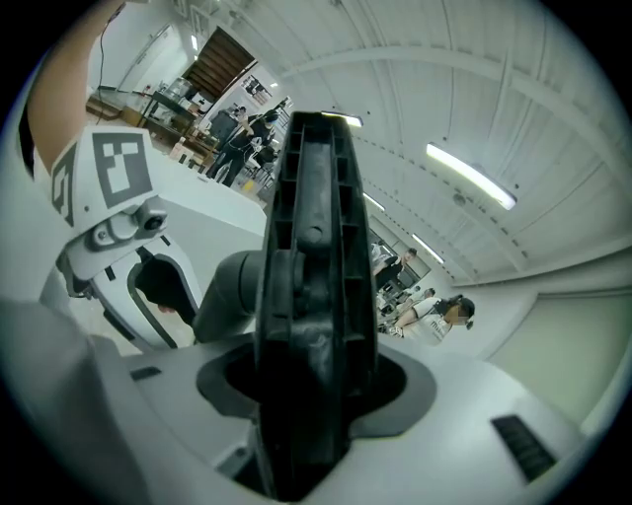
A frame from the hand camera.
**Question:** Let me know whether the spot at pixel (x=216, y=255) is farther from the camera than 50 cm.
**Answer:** Yes

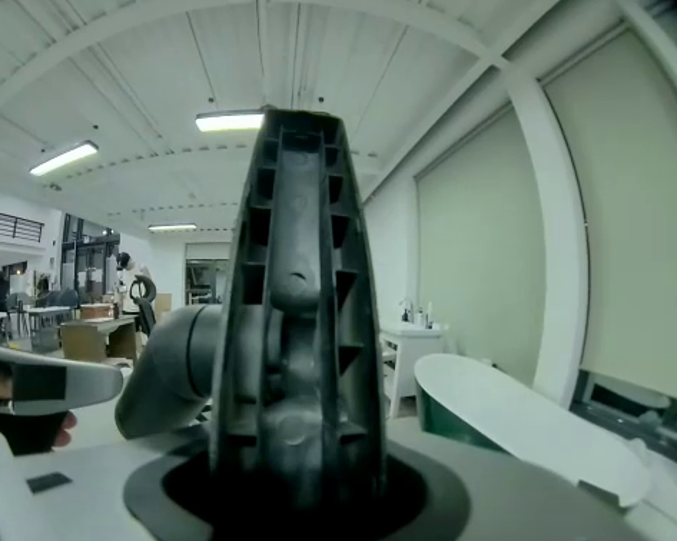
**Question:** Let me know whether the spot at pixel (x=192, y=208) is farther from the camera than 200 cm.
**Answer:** Yes

